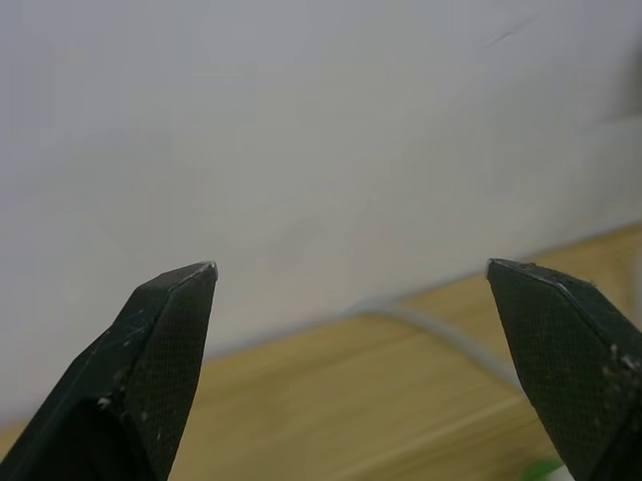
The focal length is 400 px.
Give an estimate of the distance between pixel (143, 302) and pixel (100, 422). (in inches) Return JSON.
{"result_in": 0.9}
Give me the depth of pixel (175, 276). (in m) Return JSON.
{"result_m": 0.089}
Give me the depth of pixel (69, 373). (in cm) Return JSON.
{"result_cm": 6.2}
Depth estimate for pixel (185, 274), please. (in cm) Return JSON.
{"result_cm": 9.0}
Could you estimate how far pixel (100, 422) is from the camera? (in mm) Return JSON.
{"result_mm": 56}
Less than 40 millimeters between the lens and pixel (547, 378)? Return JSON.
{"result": false}
